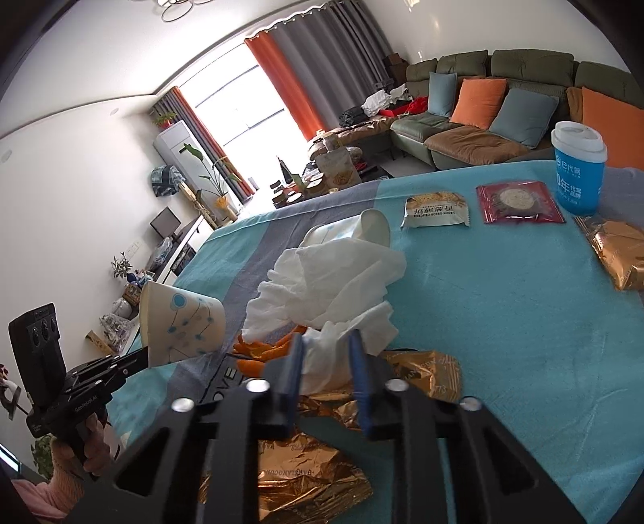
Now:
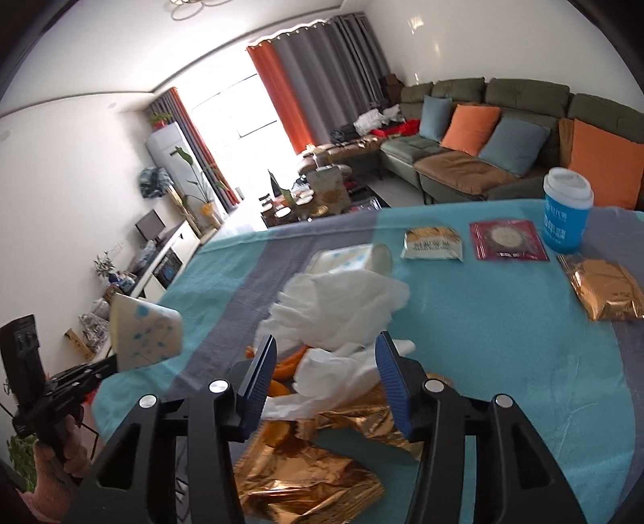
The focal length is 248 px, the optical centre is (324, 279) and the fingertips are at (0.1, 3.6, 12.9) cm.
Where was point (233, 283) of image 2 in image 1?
[234, 268]
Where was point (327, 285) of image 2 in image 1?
[313, 258]
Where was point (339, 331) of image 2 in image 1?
[329, 307]
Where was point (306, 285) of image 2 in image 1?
[294, 260]
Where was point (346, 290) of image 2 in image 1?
[334, 262]
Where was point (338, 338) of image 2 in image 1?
[327, 315]
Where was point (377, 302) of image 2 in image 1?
[367, 273]
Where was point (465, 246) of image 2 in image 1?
[471, 211]
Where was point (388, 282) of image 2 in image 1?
[379, 250]
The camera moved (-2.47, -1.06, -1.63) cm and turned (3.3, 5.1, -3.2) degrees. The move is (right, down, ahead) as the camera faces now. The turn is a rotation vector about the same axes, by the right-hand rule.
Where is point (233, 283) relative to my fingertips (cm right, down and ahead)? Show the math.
In image 1: (234, 268)
Lens distortion: small
Without the rotation = (234, 268) rotated by (-3.3, -5.1, 3.2) degrees = (209, 276)
Parallax in x = 209 − 233 = -24 px
Pixels from centre = 209 − 324 = -115 px
Depth = (focal length × move right − pixels from centre × move ahead) / parallax = (248 × (-2.47) − (-115) × (-1.63)) / (-24) = (-612.56 − 187.45) / (-24) = -800.01 / (-24) = 33.3 cm
Right of the camera ≈ -12.8 cm
Down from the camera ≈ 0.7 cm
Offset = (right, down, depth) − fingertips = (-12.8, 0.7, 33.3) − (0.1, 3.6, 12.9) = (-12.9, -2.9, 20.4) cm
Between the fingers? no
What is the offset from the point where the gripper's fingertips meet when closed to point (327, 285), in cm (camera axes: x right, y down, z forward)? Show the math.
In image 1: (313, 258)
Lens distortion: small
Without the rotation = (313, 258) rotated by (-3.3, -5.1, 3.2) degrees = (292, 271)
Parallax in x = 292 − 327 = -35 px
Pixels from centre = 292 − 324 = -32 px
Depth = (focal length × move right − pixels from centre × move ahead) / parallax = (248 × (-2.47) − (-32) × (-1.63)) / (-35) = (-612.56 − 52.16) / (-35) = -664.72 / (-35) = 19.0 cm
Right of the camera = (x − centre x) × depth / focal length = (327 − 324) × 19.0 / 248 = 0.2 cm
Down from the camera = (y − centre y) × depth / focal length = (285 − 279) × 19.0 / 248 = 0.5 cm
Offset = (right, down, depth) − fingertips = (0.2, 0.5, 19.0) − (0.1, 3.6, 12.9) = (0.1, -3.1, 6.1) cm
Between the fingers? no
